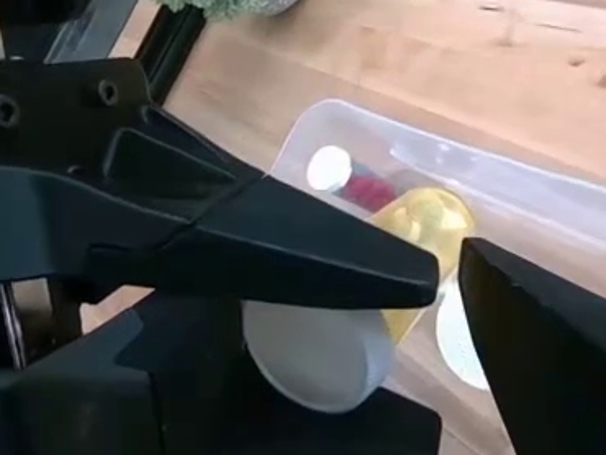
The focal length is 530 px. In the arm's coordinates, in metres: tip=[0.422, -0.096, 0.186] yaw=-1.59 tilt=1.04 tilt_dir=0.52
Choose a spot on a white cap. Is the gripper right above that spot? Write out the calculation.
White cap: at (321, 349)
Spot straight below the gripper: (363, 258)
Gap right in the picture ≈ -0.001 m
Gap up in the picture ≈ -0.020 m
Picture right, in the arm's axes = (cos(yaw), sin(yaw)) = (cos(-1.59), sin(-1.59)) = (-0.019, -1.000)
Picture up, in the arm's axes = (-sin(yaw), cos(yaw)) = (1.000, -0.019)
Move = gap right * picture right + gap up * picture up = -0.001 * (-0.019, -1.000) + (-0.020) * (1.000, -0.019) = (-0.020, 0.001) m
New position = tip + move = (0.422, -0.096) + (-0.020, 0.001) = (0.402, -0.095) m
Length of the move = sqrt((-0.020)^2 + 0.001^2) = 0.02002 m
Lined up (within 0.02 m)? 0.02002 >= 0.02, so no
